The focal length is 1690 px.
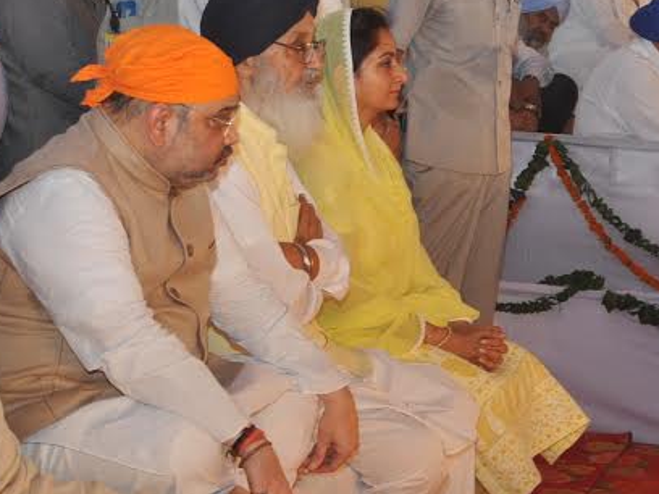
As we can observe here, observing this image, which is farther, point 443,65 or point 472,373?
point 443,65

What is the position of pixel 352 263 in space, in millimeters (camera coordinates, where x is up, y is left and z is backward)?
(-39, -54, -3881)

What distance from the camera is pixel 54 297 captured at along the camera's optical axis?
275 cm

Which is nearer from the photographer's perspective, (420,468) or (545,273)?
(420,468)

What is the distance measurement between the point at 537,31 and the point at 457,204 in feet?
12.1

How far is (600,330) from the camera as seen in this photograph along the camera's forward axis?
553cm

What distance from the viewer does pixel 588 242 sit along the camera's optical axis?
234 inches

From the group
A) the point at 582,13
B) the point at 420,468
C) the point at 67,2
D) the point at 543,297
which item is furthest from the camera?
the point at 582,13

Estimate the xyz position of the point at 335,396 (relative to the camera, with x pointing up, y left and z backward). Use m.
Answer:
(-0.28, -0.01, -3.21)

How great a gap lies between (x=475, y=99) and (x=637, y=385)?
1.20 metres

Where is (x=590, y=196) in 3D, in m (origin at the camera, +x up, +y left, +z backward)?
(0.18, -0.91, -5.88)

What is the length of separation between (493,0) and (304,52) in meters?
1.58

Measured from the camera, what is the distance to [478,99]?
4921 millimetres

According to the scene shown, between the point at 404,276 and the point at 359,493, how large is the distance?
712mm

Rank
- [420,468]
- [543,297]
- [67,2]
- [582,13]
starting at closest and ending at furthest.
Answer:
[420,468]
[67,2]
[543,297]
[582,13]

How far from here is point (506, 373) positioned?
12.7ft

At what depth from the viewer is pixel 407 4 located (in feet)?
15.9

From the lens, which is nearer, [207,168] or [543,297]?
[207,168]

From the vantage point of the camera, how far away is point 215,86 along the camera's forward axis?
9.38ft

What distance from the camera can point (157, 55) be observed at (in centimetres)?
283

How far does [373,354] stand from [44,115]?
45.0 inches

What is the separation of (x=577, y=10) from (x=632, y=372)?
8.87 ft

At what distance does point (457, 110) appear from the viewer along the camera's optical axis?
16.1 feet
